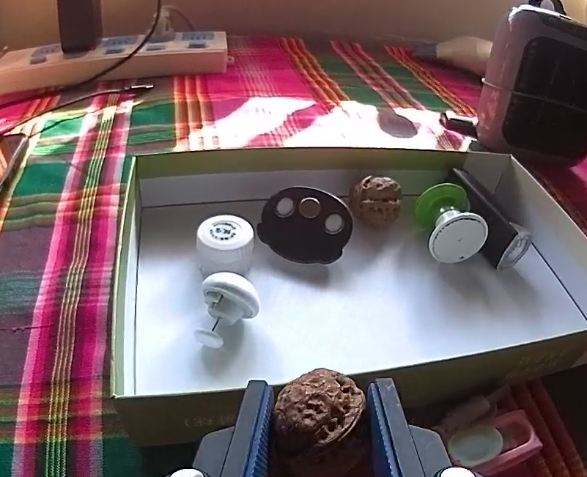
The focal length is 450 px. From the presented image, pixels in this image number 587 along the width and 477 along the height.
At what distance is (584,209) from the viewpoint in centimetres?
31.2

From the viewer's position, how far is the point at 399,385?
0.488 feet

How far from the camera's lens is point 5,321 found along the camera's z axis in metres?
0.180

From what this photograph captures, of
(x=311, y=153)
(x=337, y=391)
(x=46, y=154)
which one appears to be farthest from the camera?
(x=46, y=154)

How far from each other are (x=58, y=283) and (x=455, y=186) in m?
0.215

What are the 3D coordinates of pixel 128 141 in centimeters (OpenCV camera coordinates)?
(-11.8, -7.1, 30.5)

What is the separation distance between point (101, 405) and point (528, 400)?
18.4 centimetres

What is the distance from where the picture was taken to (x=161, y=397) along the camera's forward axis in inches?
5.03

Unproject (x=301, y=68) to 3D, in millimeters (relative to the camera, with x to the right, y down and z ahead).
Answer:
(7, -179, 451)

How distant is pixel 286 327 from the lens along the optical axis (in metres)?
0.194

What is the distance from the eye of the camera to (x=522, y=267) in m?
0.241

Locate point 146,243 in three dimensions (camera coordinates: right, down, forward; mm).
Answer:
(-75, 2, 224)

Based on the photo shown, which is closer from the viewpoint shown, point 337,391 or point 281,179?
point 337,391

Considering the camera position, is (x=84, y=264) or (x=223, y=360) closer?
(x=223, y=360)

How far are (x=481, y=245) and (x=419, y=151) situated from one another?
0.229 ft

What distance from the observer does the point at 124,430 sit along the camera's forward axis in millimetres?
151

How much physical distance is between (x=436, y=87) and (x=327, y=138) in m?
0.213

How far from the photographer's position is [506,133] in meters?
0.329

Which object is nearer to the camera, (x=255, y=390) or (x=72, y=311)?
(x=255, y=390)

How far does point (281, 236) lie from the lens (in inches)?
8.78

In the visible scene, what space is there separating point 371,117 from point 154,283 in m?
0.242

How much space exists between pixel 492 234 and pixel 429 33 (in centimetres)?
45.4

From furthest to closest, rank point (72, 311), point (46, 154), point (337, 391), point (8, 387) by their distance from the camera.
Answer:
point (46, 154) > point (72, 311) > point (8, 387) > point (337, 391)
